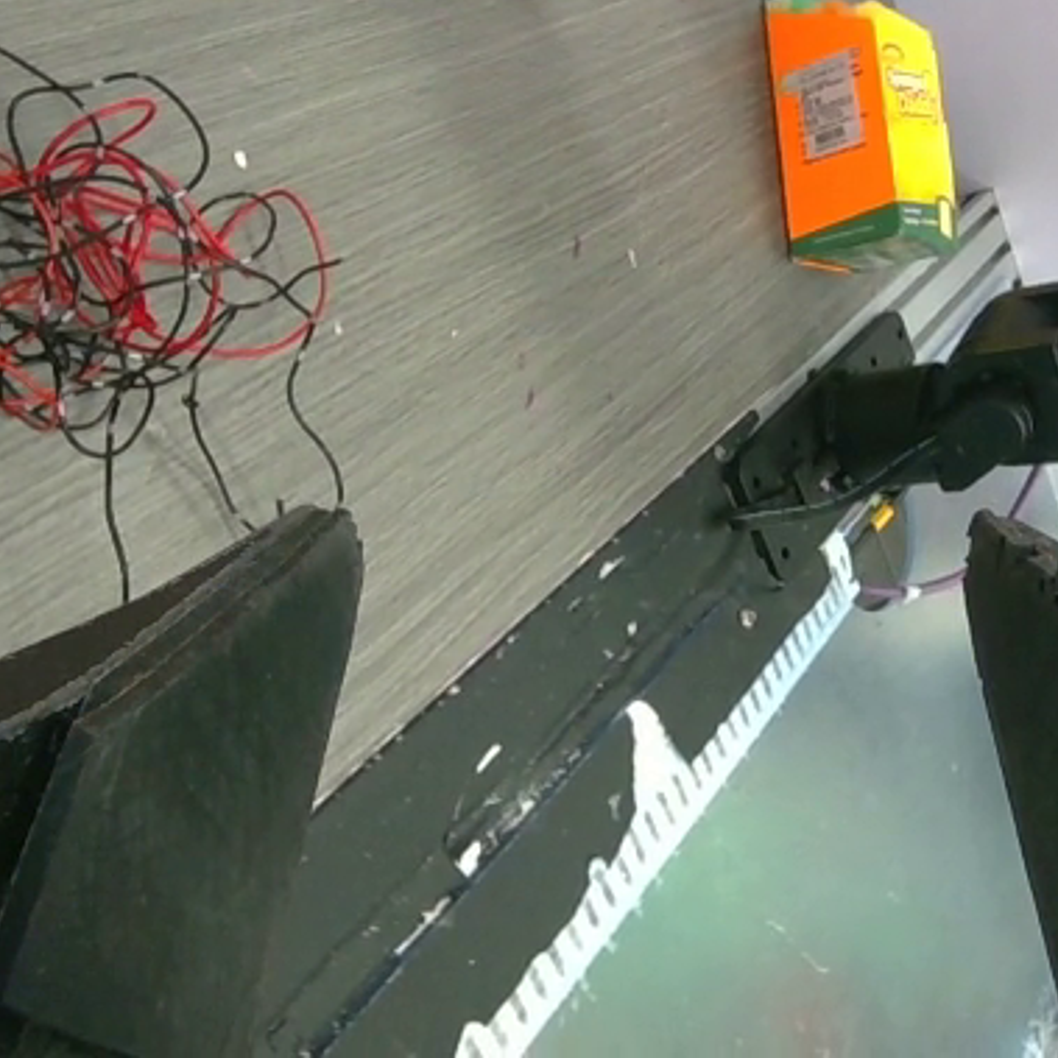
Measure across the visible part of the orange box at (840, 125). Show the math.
True size: about 9.1 cm
Endpoints: (776, 132), (943, 115)
Size in pixels = sqrt((943 - 776)^2 + (132 - 115)^2) = 168 px
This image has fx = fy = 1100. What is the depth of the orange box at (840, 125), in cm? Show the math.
Depth = focal length * true size / size in pixels = 1100 * 9.1 / 168 = 59.6 cm
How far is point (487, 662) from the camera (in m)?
0.398
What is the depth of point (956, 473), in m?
0.523
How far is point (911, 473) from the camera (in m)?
0.545
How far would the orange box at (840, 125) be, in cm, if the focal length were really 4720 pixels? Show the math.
Depth = focal length * true size / size in pixels = 4720 * 9.1 / 168 = 255.7 cm
